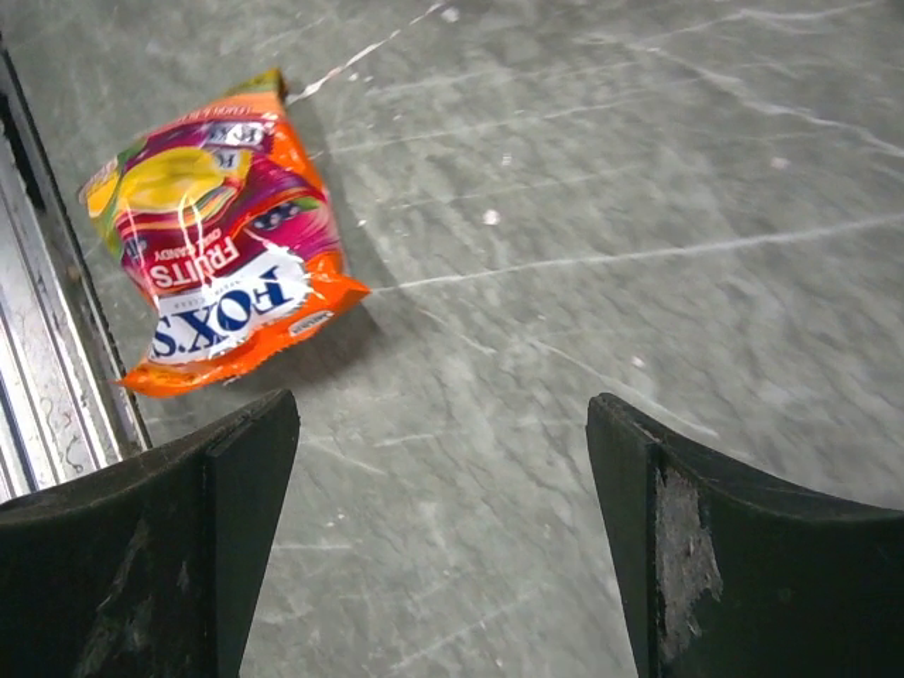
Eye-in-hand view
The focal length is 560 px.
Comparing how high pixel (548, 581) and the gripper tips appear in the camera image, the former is lower.
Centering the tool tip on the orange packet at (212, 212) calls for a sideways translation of 11.8 centimetres to the left.
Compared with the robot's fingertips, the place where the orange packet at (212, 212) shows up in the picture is higher.
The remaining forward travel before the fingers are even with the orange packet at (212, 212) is 13.3 centimetres.
